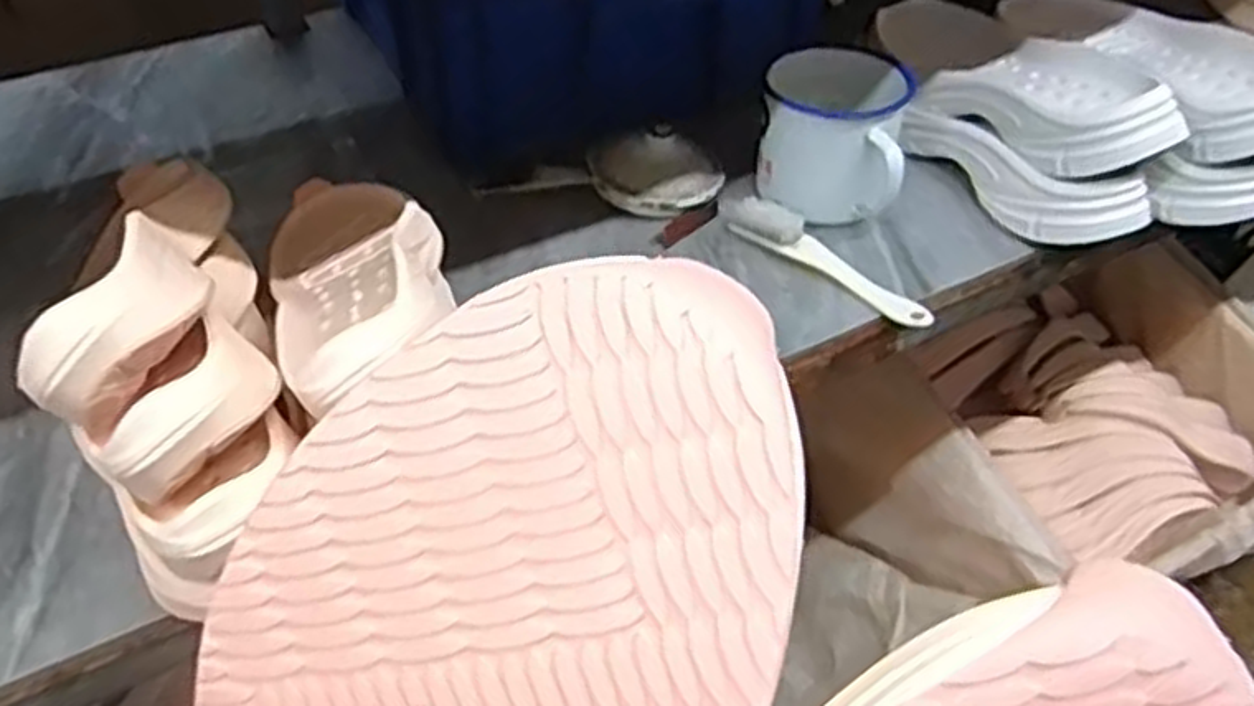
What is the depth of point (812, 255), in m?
0.722
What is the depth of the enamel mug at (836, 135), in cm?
77.4
